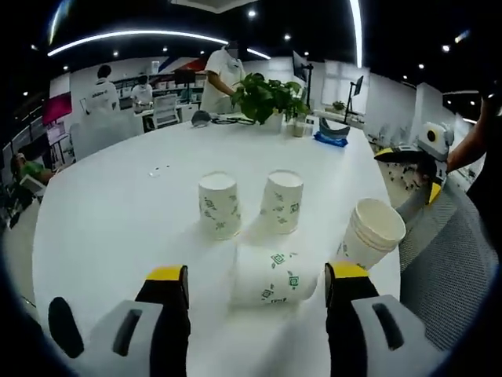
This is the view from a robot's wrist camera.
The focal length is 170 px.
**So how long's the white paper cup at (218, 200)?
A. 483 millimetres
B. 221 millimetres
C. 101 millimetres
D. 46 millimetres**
C.

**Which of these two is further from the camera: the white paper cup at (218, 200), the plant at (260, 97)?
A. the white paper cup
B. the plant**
B.

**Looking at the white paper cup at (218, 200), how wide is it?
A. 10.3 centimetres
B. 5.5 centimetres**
B.

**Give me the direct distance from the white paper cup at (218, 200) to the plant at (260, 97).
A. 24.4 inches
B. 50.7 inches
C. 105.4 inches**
A.

